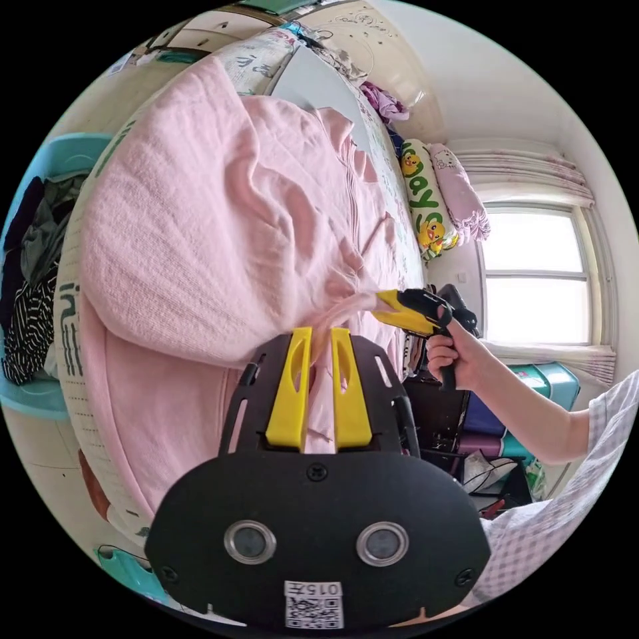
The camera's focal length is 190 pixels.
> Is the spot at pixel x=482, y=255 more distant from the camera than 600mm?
Yep
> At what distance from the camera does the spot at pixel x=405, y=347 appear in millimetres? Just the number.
758
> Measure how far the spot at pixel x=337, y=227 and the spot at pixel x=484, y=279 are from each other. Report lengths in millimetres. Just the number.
1843
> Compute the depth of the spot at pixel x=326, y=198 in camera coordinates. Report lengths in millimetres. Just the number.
270
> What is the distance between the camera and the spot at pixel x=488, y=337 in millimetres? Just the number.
1397
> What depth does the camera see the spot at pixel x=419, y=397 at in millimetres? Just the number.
1198
